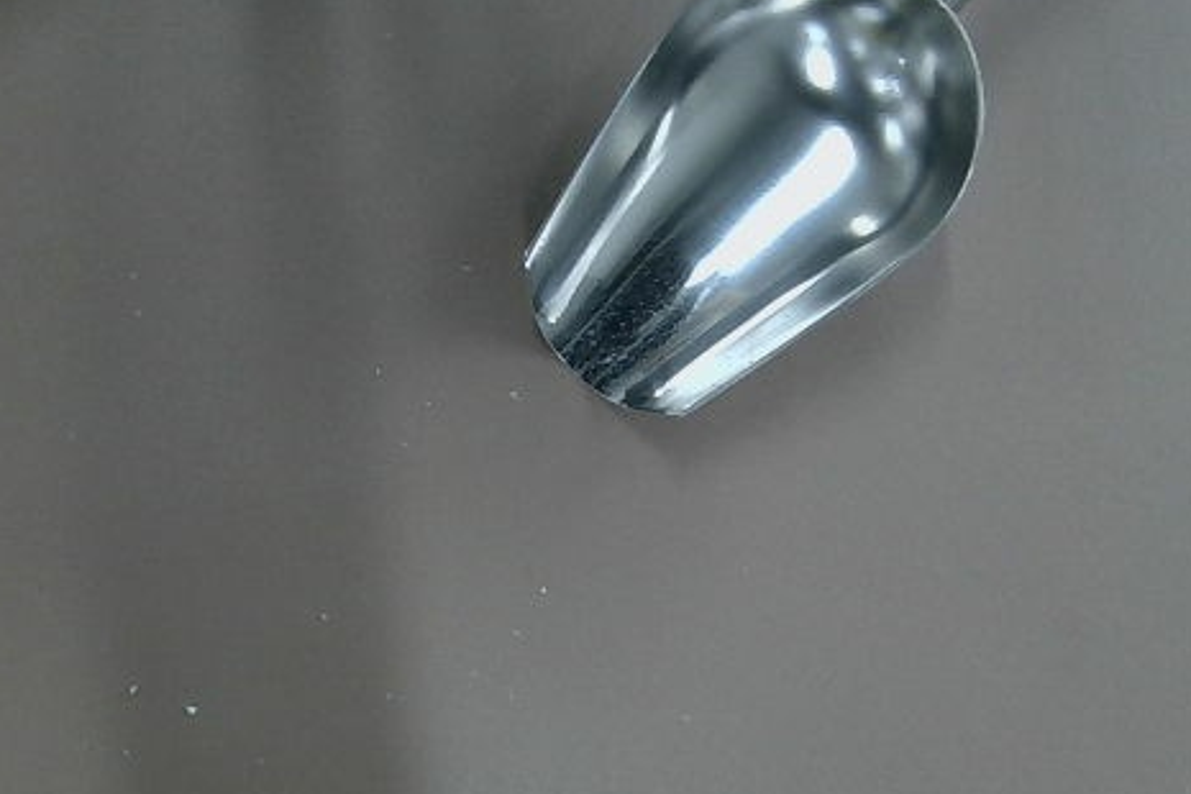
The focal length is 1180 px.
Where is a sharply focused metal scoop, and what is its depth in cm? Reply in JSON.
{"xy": [759, 180], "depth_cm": 35.2}
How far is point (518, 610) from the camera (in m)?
0.380
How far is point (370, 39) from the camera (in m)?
0.376
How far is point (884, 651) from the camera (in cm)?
38.2
